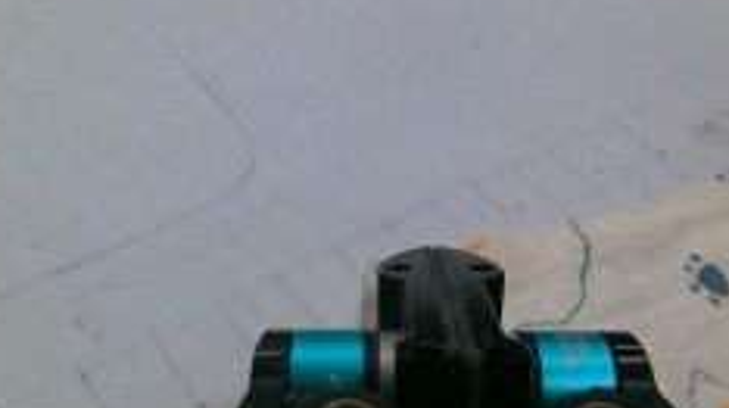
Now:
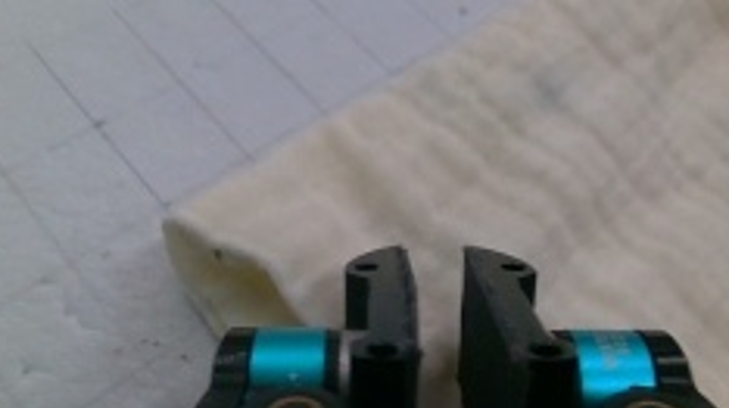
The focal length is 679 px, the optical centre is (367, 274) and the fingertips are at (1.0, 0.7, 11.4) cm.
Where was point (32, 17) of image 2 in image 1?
[154, 305]
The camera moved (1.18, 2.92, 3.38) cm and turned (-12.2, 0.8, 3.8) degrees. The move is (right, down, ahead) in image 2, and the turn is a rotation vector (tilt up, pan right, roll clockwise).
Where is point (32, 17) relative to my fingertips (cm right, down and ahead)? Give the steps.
Match in image 1: (154, 305)
Lens distortion: small
Corrected for the turn = (154, 305) rotated by (12.2, -0.8, -3.8) degrees = (139, 174)
Disparity in y = 174 - 17 = 157 px
Pixels from centre = 174 - 274 = -100 px
Depth = (focal length · move down - pixels from centre · move ahead) / disparity = (679 · 2.92 - (-100) · 3.38) / 157 = (1982.68 - (-338)) / 157 = 2320.68 / 157 = 14.8 cm
Right of the camera = (x - centre x) · depth / focal length = (32 - 367) · 14.8 / 679 = -7.3 cm
Down from the camera = (y - centre y) · depth / focal length = (17 - 274) · 14.8 / 679 = -5.6 cm
Offset = (right, down, depth) - fingertips = (-7.3, -5.6, 14.8) - (1.0, 0.7, 11.4) = (-8.3, -6.3, 3.4) cm
Between the fingers? no
